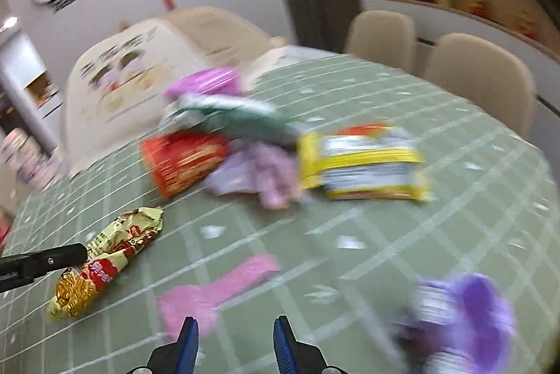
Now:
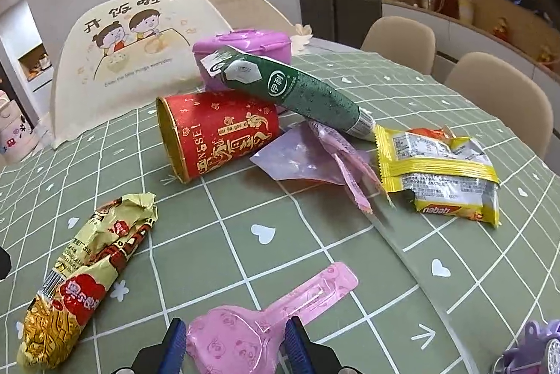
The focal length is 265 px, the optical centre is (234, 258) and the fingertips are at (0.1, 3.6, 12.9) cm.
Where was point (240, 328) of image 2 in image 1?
[192, 299]
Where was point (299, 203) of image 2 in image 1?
[243, 205]
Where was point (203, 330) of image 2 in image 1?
[169, 301]
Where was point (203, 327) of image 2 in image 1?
[169, 300]
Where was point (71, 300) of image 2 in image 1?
[93, 274]
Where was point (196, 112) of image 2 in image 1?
[165, 150]
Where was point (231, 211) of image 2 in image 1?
[191, 218]
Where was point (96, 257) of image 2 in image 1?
[114, 248]
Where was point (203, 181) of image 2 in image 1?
[179, 198]
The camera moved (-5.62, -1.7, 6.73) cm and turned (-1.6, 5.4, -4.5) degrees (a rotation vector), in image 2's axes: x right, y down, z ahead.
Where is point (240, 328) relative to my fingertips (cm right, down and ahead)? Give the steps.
Same point in image 1: (192, 299)
Lens distortion: small
Corrected for the turn = (192, 299) rotated by (1.6, -5.4, 4.5) degrees = (163, 288)
Parallax in x = 163 − 240 = -77 px
Pixels from centre = 163 − 234 = -71 px
Depth = (focal length × move right − pixels from centre × move ahead) ÷ parallax = (265 × (-5.62) − (-71) × 6.73) ÷ (-77) = (-1489.3 − (-477.83)) ÷ (-77) = -1011.47 ÷ (-77) = 13.1 cm
Right of the camera = (x − centre x) × depth ÷ focal length = (240 − 234) × 13.1 ÷ 265 = 0.3 cm
Down from the camera = (y − centre y) × depth ÷ focal length = (328 − 258) × 13.1 ÷ 265 = 3.5 cm
Offset = (right, down, depth) − fingertips = (0.3, 3.5, 13.1) − (0.1, 3.6, 12.9) = (0.2, -0.1, 0.2) cm
Between the fingers? yes
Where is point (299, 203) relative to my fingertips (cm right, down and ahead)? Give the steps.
Same point in image 1: (243, 205)
Lens distortion: small
Corrected for the turn = (243, 205) rotated by (1.6, -5.4, 4.5) degrees = (222, 197)
Parallax in x = 222 − 299 = -77 px
Pixels from centre = 222 − 234 = -12 px
Depth = (focal length × move right − pixels from centre × move ahead) ÷ parallax = (265 × (-5.62) − (-12) × 6.73) ÷ (-77) = (-1489.3 − (-80.76)) ÷ (-77) = -1408.54 ÷ (-77) = 18.3 cm
Right of the camera ≈ 4.6 cm
Down from the camera ≈ -4.0 cm
Offset = (right, down, depth) − fingertips = (4.6, -4.0, 18.3) − (0.1, 3.6, 12.9) = (4.5, -7.6, 5.4) cm
Between the fingers? no
